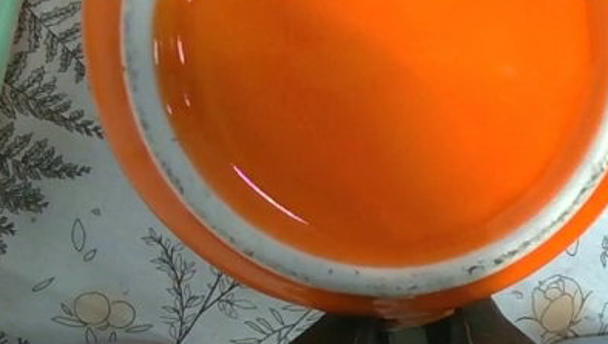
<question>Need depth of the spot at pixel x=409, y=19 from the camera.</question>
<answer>Roughly 87 mm.</answer>
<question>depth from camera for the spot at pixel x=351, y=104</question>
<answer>It's about 90 mm away.</answer>
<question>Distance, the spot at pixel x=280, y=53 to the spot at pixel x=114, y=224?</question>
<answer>~115 mm</answer>
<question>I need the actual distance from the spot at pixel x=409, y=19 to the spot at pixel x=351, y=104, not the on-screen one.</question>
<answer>The distance is about 14 mm.</answer>
